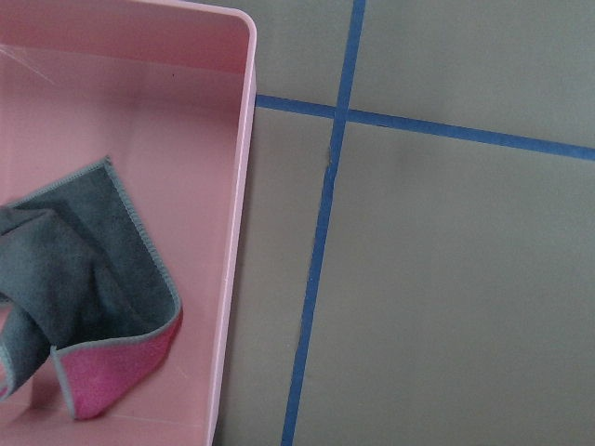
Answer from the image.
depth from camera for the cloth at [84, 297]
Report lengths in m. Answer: 0.34 metres
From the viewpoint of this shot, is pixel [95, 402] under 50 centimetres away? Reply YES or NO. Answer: YES
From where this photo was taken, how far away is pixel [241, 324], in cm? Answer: 37 centimetres
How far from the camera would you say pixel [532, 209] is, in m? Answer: 0.37 metres
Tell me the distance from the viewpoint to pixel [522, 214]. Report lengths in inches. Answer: 14 inches
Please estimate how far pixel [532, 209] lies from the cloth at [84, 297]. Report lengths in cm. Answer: 37 centimetres
